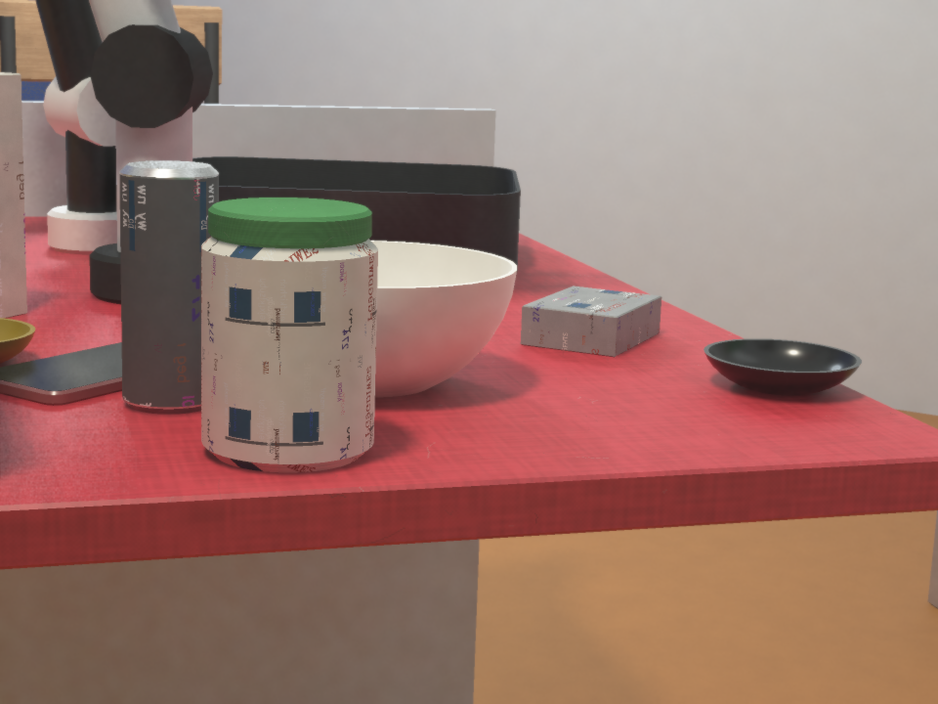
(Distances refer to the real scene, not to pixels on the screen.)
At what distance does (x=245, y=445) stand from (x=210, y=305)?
0.069 meters

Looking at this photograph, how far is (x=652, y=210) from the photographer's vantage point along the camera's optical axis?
3794 millimetres

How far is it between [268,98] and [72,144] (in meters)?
2.972

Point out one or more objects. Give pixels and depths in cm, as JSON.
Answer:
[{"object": "can", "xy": [163, 282], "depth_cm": 83.5}, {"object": "bowl", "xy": [782, 360], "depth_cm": 100.2}]

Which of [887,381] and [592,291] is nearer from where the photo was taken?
[592,291]

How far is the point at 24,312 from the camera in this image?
1106 millimetres

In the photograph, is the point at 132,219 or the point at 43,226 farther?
the point at 43,226

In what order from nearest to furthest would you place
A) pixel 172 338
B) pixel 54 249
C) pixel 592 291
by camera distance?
1. pixel 172 338
2. pixel 592 291
3. pixel 54 249

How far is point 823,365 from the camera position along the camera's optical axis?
3.239 ft

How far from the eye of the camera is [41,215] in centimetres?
159.5

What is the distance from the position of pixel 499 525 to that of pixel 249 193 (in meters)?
0.612

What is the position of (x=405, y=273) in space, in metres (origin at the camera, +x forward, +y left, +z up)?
(1.009, 0.041, 0.051)

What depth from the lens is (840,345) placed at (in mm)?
3623

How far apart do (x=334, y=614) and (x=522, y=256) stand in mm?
550

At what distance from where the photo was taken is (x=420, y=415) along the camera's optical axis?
87.2 centimetres

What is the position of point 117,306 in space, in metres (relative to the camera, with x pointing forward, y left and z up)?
(1.147, 0.258, 0.033)

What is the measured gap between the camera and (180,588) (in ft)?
5.652

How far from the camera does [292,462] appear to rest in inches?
29.50
